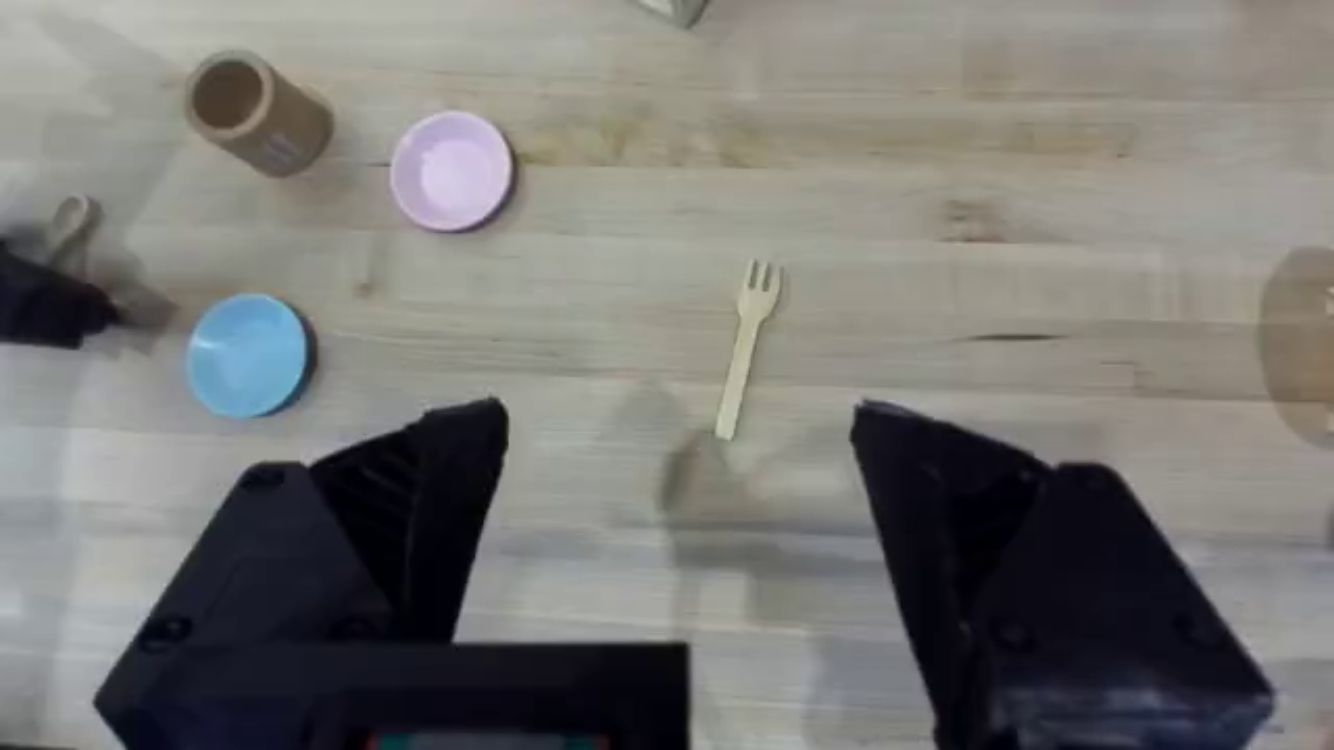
the pink plate at (451, 169) span across = 8 cm
the blue plate at (246, 353) - width = 8 cm
d(the pink plate at (451, 169), the blue plate at (246, 353)) = 18 cm
